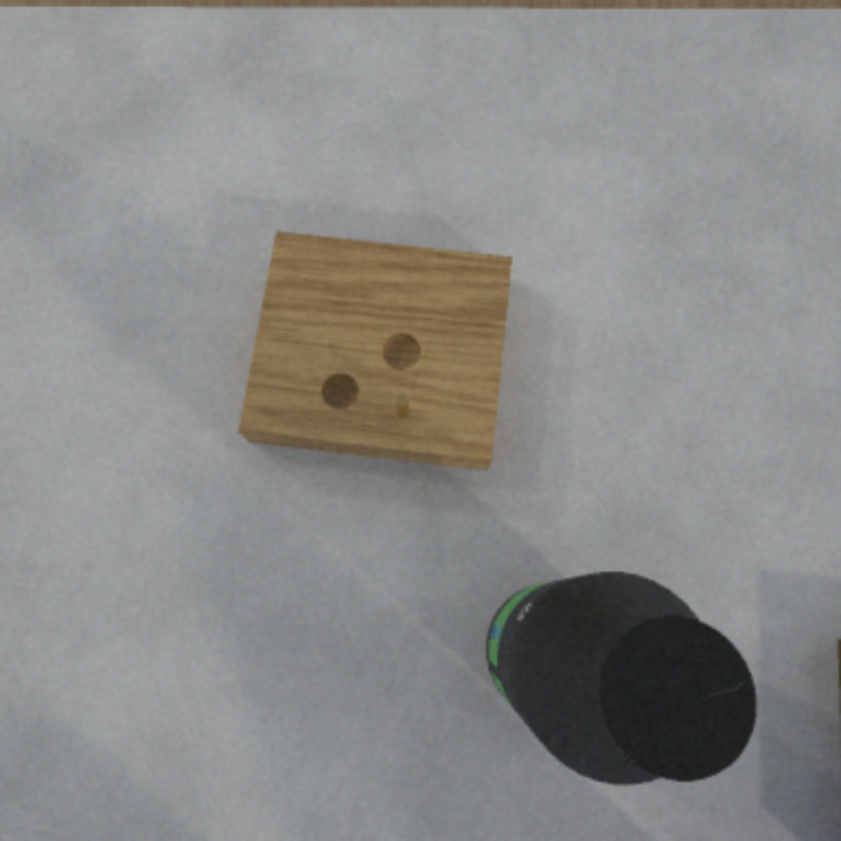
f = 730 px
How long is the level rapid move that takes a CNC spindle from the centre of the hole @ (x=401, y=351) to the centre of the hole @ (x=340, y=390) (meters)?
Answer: 0.03 metres.
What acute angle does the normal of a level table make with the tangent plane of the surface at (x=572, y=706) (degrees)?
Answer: 23°.
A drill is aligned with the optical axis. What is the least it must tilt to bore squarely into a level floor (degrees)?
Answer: 14°.
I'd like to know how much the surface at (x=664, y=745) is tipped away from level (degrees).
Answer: 0°.
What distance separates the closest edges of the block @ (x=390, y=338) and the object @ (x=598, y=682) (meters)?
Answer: 0.05 metres.
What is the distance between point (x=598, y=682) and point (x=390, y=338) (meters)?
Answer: 0.19 metres.
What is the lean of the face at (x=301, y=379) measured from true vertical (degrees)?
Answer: 90°.
